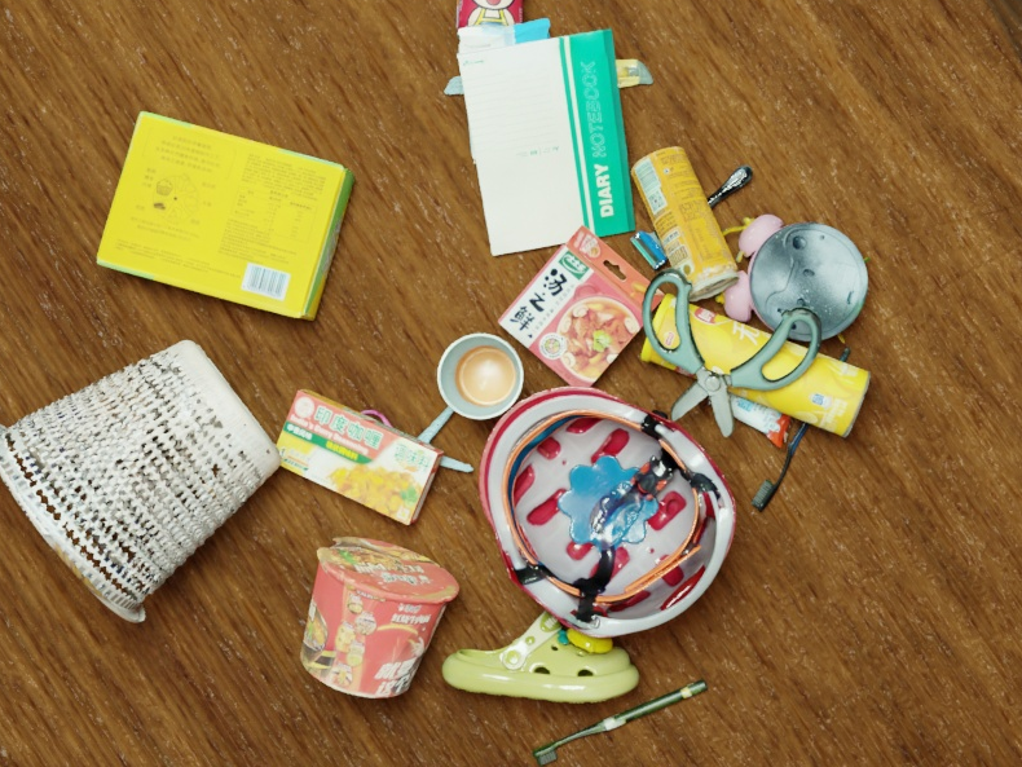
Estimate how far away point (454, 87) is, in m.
1.21
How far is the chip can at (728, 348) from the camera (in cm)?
115.8
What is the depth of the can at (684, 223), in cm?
116.2
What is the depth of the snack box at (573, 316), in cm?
117.6
